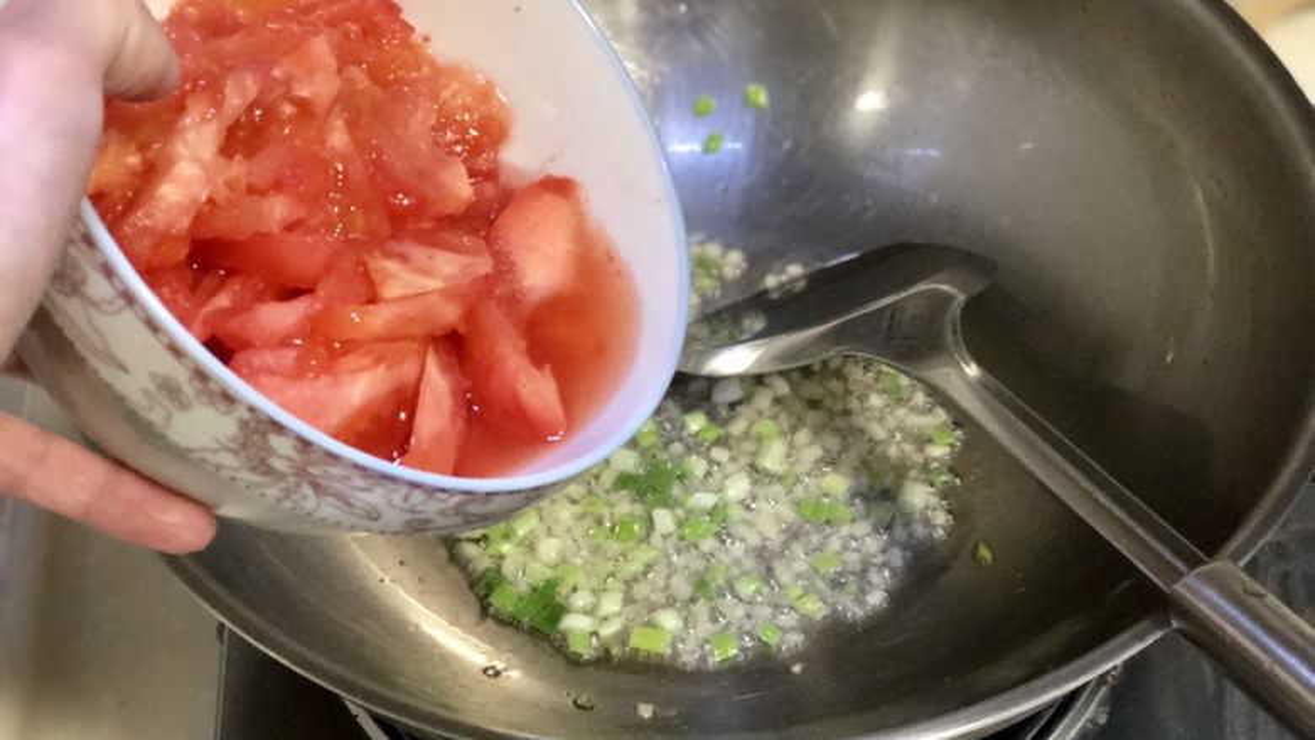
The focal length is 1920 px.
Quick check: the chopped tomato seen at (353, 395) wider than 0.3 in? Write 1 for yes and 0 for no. 1
